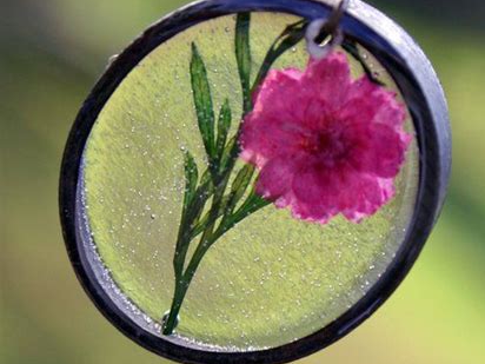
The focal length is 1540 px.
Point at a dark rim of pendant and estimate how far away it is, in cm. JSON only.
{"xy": [410, 88], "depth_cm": 11.6}
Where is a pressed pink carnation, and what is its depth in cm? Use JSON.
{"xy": [325, 141], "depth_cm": 12.2}
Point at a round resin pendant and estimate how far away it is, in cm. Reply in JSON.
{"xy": [254, 178], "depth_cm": 12.3}
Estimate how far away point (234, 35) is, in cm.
11.9
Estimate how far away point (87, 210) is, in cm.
12.5
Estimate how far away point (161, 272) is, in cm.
12.6
